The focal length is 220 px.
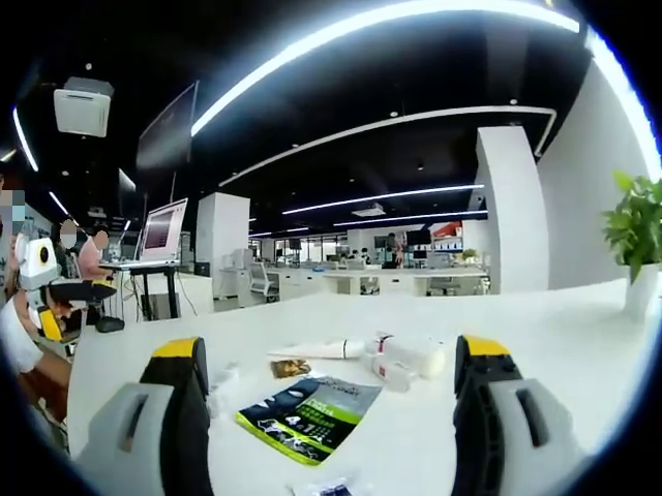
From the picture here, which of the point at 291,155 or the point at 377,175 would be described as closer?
the point at 291,155

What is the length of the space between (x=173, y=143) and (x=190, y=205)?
209.85 inches

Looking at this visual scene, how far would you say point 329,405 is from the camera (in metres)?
0.219

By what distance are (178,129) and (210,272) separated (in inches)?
173.89

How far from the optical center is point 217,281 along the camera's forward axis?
13.992 feet

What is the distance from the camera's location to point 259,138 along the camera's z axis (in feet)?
9.677

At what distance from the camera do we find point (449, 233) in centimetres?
412.5

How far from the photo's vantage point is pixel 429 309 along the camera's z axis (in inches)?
28.21

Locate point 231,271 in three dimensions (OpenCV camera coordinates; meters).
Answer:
(-2.015, 0.505, 4.125)

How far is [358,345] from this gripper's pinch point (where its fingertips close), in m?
0.281

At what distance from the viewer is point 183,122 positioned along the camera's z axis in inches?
22.25

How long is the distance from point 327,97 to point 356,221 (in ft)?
9.525

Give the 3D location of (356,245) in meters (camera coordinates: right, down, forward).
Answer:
(0.564, -0.026, 4.596)

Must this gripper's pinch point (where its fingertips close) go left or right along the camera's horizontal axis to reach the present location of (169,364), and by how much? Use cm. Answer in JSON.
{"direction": "left", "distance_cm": 8.2}

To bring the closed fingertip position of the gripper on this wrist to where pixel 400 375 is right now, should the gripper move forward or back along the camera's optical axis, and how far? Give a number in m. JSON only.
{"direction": "forward", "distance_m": 0.127}

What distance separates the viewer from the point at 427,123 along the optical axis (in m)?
2.406

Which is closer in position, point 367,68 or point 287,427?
point 287,427

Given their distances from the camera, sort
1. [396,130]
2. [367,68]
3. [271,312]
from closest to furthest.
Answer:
[271,312], [367,68], [396,130]

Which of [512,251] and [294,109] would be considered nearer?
[512,251]

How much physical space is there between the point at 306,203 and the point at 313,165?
3.892 feet

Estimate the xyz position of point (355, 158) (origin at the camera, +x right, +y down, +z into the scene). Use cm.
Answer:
(44.0, -151.4, 351.6)

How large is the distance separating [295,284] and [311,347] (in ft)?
8.954

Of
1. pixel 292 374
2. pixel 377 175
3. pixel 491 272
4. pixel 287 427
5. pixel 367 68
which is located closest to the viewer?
pixel 287 427

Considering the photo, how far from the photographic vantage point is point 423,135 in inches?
105.20

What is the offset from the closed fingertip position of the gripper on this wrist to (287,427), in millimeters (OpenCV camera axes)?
(-58, 141, 45)

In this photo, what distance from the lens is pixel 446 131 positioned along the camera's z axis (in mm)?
2465

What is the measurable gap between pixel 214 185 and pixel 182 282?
337.1 centimetres
